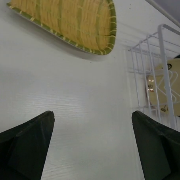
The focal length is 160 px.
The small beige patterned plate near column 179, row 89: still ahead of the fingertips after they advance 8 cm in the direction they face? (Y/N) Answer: Y.
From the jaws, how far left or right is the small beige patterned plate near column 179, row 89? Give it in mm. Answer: 215 mm to the right.
